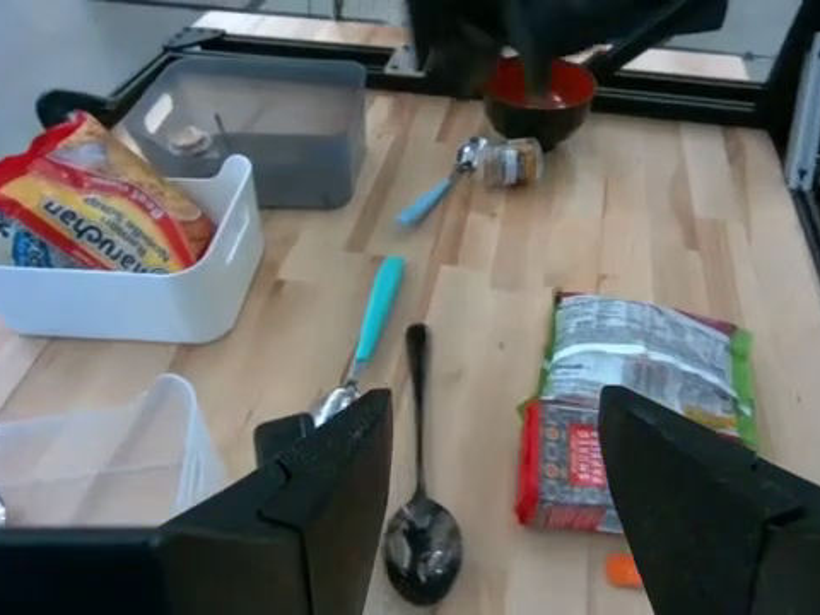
> If this photo were rotated 180 degrees, which side of the ramen packet located at (84, 202) would the small jar located at (508, 161) be on: left or right?
left
> Which way in the image would the small jar located at (508, 161) need to slide to cover the ramen packet located at (84, 202), right or left?
left
